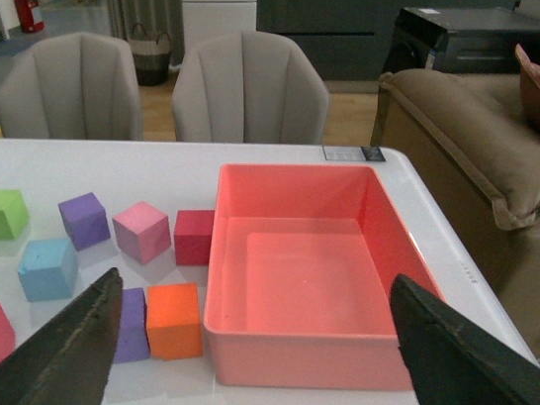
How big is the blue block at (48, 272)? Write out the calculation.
Physical size ≈ 8.2 cm
Edge pixels: (45, 239), (51, 299)
Size in pixels = √((51 - 45)² + (299 - 239)²) = 60 px
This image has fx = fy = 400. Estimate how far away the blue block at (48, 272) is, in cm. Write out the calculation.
Depth = focal length · physical size / size in pixels = 400 · 8.2 / 60 = 54.7 cm
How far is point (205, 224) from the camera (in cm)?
57.5
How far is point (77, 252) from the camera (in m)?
0.621
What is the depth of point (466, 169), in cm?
107.2
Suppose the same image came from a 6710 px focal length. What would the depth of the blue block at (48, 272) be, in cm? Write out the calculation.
Depth = focal length · physical size / size in pixels = 6710 · 8.2 / 60 = 917.0 cm
